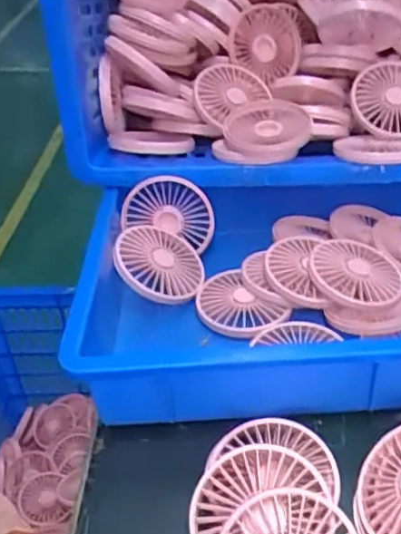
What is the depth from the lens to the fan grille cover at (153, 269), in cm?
53.8
